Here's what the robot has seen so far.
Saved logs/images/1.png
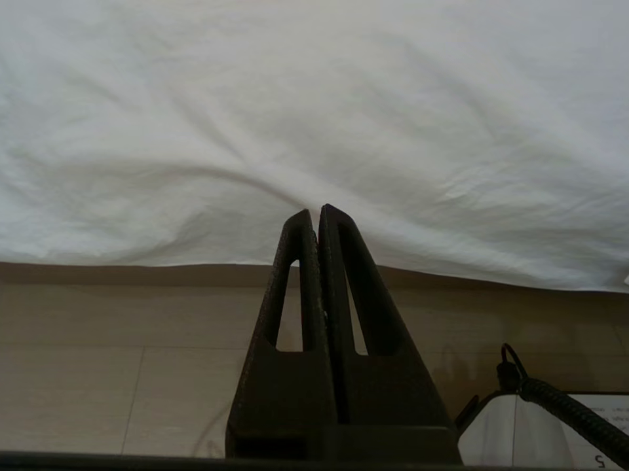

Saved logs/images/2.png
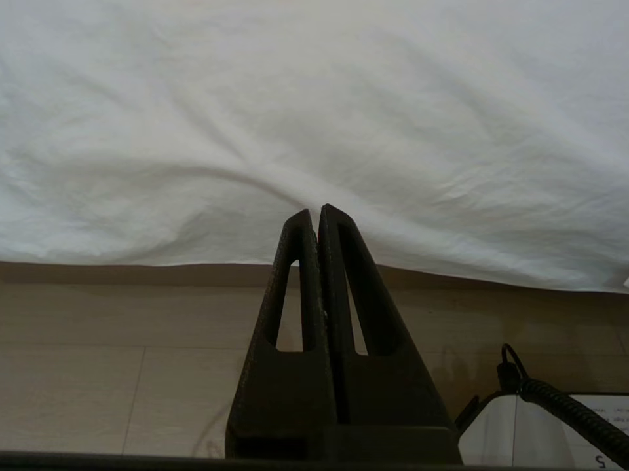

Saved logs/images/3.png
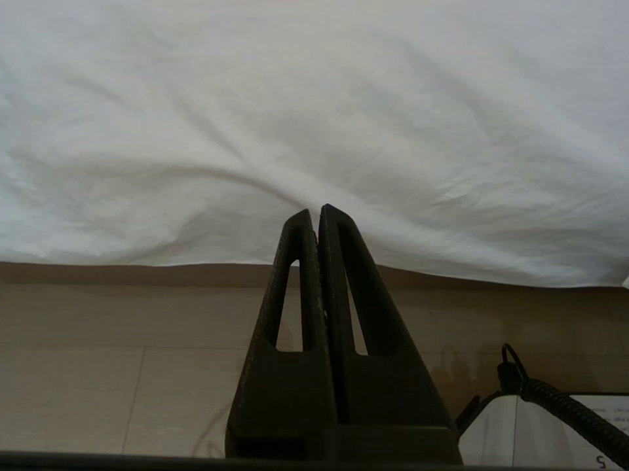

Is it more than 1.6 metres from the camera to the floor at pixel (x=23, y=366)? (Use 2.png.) no
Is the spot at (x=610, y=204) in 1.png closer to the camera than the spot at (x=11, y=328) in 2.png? yes
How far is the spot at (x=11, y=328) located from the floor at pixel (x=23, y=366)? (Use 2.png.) about 0.089 metres
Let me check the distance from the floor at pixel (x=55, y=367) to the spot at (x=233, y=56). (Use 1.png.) about 0.690 metres
